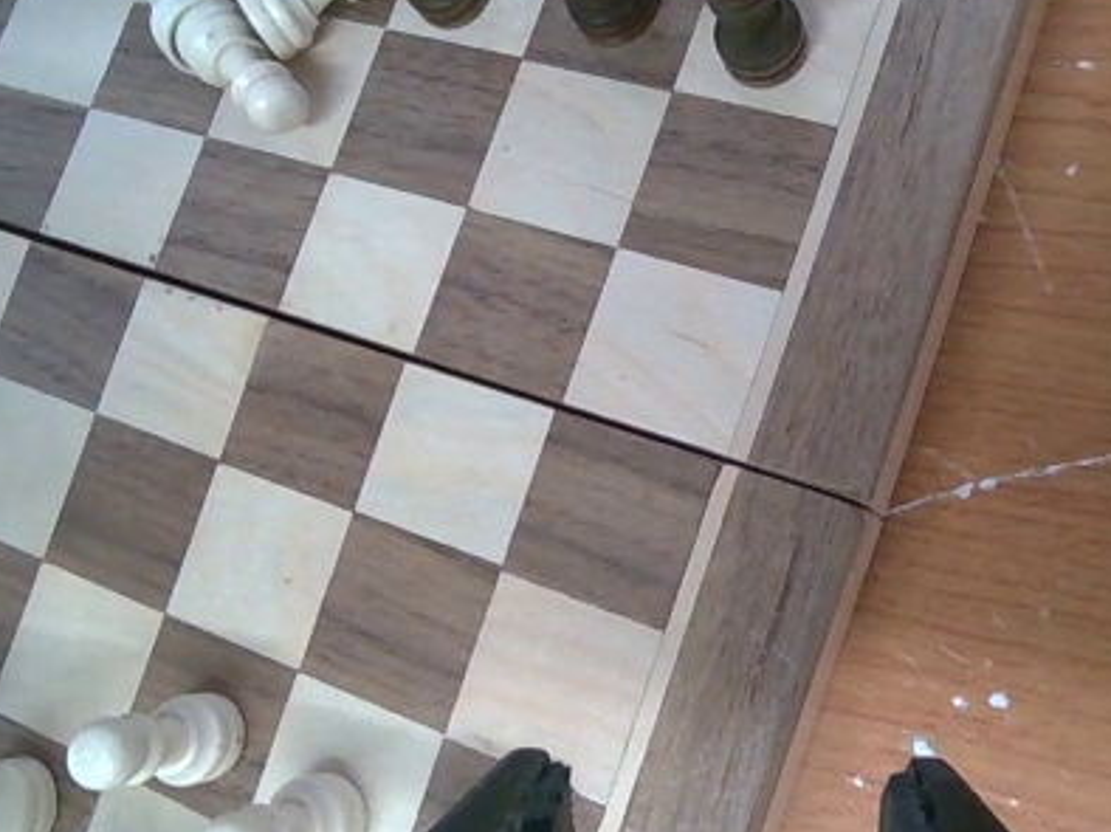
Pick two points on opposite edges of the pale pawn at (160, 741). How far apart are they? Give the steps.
Real span: about 2.8 cm
Edges: (70, 748), (244, 736)
Span in pixels = sqrt((244 - 70)^2 + (748 - 736)^2) = 174 px
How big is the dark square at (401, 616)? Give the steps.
Real span: about 2.8 cm
Edges: (372, 700), (427, 543)
Span in pixels = sqrt((427 - 372)^2 + (700 - 543)^2) = 166 px
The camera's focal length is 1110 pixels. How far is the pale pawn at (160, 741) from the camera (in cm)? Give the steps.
Depth = focal length * real span / span in pixels = 1110 * 2.8 / 174 = 17.9 cm
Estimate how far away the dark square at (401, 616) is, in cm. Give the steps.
Depth = focal length * real span / span in pixels = 1110 * 2.8 / 166 = 18.7 cm
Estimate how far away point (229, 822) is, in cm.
16.4
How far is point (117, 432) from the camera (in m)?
0.210
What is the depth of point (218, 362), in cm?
20.7
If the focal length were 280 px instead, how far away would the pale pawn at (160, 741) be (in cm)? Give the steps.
Depth = focal length * real span / span in pixels = 280 * 2.8 / 174 = 4.5 cm
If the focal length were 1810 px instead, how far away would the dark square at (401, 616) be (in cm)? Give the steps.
Depth = focal length * real span / span in pixels = 1810 * 2.8 / 166 = 30.5 cm
